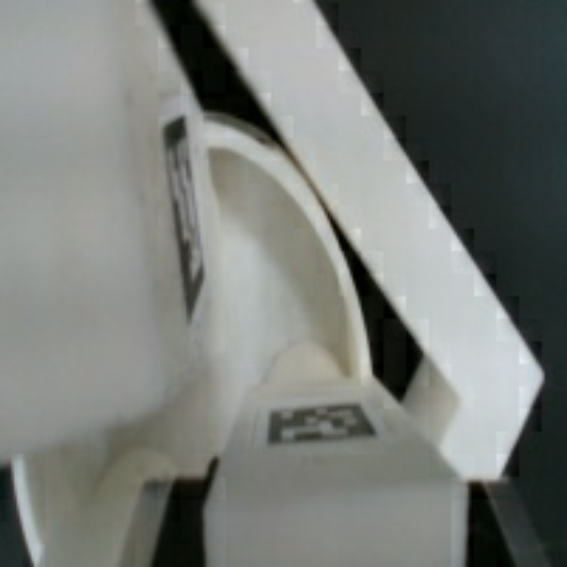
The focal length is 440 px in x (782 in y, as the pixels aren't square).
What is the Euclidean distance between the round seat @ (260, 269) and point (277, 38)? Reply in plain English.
As the crow flies, the round seat @ (260, 269) to point (277, 38) is 4.4cm.
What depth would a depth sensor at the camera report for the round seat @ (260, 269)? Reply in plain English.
In camera coordinates, the round seat @ (260, 269) has a depth of 14.6cm.
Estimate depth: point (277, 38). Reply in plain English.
Point (277, 38) has a depth from the camera of 12.0cm.
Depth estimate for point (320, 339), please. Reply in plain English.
Along the camera's viewing axis, point (320, 339) is 14.7cm out.
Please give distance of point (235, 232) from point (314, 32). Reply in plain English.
Taking depth into account, point (235, 232) and point (314, 32) are 4.5cm apart.
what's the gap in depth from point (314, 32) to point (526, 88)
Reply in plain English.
The camera's distance to point (526, 88) is greater than its distance to point (314, 32) by 3.7cm.
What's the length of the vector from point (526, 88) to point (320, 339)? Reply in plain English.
A string stretched from point (526, 88) to point (320, 339) would measure 9.0cm.
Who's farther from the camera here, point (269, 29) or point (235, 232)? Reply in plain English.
From the camera's viewpoint, the farther of point (269, 29) and point (235, 232) is point (235, 232).
